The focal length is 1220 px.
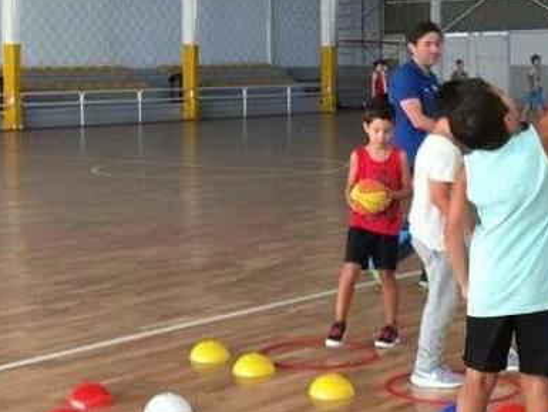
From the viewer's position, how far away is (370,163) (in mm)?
7125

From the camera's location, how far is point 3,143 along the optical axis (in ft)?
87.2

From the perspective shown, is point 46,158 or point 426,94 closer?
point 426,94

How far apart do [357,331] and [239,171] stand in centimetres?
1133

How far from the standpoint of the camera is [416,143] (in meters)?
7.45

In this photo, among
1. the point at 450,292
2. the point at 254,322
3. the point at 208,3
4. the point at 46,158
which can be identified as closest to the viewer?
the point at 450,292

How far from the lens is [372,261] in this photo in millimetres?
7321

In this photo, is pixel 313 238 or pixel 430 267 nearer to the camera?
pixel 430 267

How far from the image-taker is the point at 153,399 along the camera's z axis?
20.2 feet

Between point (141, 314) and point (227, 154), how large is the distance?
557 inches

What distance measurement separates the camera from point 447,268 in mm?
6346

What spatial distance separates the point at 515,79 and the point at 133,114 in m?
14.2

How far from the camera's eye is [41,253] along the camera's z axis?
1120cm

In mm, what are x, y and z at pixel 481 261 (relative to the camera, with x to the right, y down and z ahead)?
(759, 202, 4476)

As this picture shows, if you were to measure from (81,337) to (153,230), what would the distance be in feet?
16.0

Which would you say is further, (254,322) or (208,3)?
(208,3)

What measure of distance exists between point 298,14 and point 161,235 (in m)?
30.2

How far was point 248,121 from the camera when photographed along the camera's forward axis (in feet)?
113

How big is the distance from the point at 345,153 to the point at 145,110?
45.6 ft

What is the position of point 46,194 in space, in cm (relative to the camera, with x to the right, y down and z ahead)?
(-299, -15, 1609)

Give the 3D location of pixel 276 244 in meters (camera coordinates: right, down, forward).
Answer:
(0.03, 0.36, 11.57)

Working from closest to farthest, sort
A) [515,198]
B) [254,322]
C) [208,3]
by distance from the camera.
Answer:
1. [515,198]
2. [254,322]
3. [208,3]

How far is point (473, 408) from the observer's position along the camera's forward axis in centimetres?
459
